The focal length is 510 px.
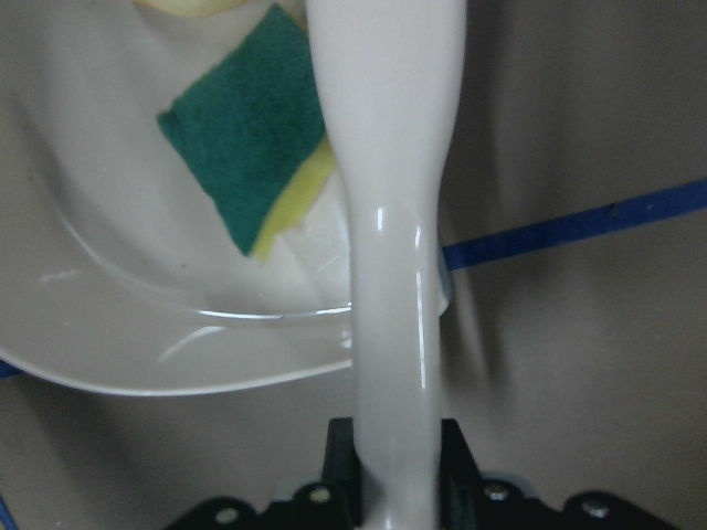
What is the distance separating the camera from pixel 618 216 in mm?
176

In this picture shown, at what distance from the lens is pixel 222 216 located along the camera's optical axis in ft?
0.67

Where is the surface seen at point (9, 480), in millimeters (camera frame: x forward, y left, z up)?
(278, 193, -121)

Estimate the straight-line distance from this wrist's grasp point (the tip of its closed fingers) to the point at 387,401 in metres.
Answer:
0.04

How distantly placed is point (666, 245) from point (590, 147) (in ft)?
0.14

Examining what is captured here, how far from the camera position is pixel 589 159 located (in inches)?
6.82

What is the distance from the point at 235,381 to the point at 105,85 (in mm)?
127

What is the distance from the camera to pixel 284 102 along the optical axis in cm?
18.5

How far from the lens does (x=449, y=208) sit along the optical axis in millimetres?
188

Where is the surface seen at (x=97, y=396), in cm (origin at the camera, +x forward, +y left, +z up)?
(24.8, 12.8, -6.6)

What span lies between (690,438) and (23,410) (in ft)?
1.00

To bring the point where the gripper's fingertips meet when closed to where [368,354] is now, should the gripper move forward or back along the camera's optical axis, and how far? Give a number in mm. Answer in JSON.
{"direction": "back", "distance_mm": 28}

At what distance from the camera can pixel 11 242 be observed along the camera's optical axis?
0.748ft

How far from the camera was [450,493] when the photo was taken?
12.9cm

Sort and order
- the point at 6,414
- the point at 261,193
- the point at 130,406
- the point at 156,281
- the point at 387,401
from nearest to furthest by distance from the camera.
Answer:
the point at 387,401 → the point at 261,193 → the point at 156,281 → the point at 130,406 → the point at 6,414

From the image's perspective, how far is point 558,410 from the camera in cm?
19.9

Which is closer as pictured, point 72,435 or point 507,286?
point 507,286

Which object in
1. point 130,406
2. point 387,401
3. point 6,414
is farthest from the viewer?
point 6,414

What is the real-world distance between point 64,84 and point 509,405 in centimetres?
22.1

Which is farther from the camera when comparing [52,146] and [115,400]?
[115,400]

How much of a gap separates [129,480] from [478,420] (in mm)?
179

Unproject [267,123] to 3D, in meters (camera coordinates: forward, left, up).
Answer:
(0.189, 0.034, 0.051)

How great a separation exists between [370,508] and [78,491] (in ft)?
0.69

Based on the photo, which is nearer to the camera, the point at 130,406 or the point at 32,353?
the point at 32,353

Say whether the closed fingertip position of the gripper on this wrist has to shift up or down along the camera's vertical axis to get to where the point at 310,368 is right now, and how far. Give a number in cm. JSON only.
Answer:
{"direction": "up", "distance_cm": 2.0}

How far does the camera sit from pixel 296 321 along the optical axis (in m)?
0.21

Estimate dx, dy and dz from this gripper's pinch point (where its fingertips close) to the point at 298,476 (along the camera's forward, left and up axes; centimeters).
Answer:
(7.4, 3.9, -3.9)
